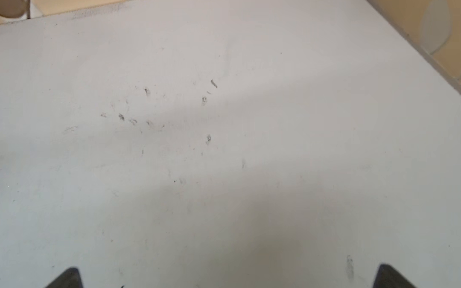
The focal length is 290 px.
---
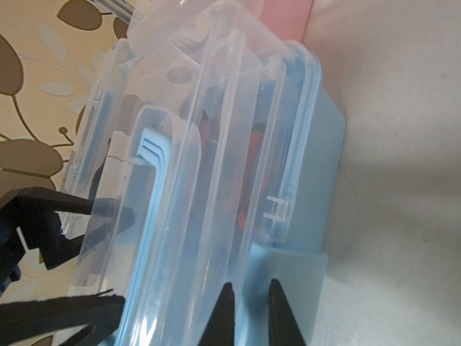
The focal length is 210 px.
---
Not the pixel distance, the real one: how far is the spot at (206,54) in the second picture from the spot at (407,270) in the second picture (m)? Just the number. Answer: 0.158
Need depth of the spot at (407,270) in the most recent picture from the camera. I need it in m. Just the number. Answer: 0.120
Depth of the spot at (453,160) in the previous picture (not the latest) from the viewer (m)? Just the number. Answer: 0.251
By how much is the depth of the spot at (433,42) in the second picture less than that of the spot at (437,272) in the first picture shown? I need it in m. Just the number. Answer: 0.069
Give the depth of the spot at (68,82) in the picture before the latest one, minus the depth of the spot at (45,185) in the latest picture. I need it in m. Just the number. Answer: -0.268
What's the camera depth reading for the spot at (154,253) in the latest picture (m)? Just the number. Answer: 0.102
